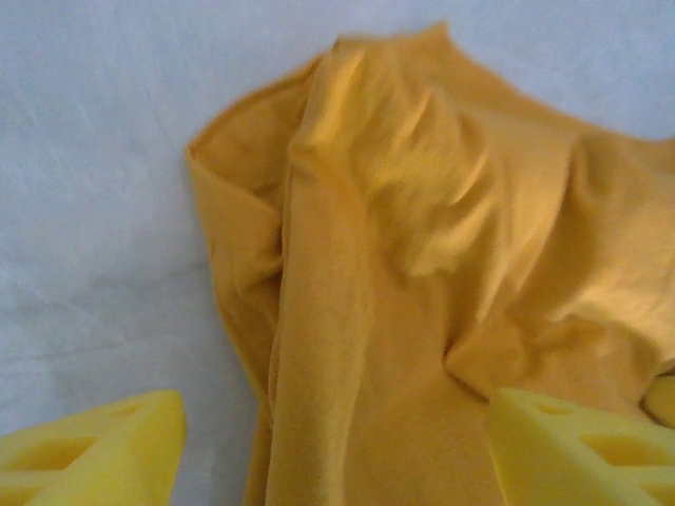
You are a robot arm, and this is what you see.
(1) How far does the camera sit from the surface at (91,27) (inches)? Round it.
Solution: 4 in
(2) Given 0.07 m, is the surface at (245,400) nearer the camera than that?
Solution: no
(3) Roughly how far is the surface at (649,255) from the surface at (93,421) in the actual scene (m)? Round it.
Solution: 0.16 m
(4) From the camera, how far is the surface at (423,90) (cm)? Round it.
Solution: 11 cm
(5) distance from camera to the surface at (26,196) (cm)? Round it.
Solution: 11 cm
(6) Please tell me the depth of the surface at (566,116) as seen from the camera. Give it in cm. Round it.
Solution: 19 cm
